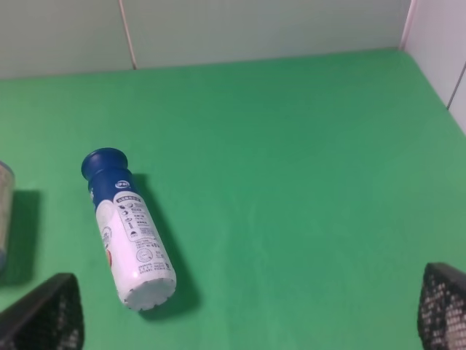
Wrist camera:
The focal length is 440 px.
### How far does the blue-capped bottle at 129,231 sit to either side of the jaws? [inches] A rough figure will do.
left: 3

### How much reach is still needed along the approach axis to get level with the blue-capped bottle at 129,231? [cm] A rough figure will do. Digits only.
25

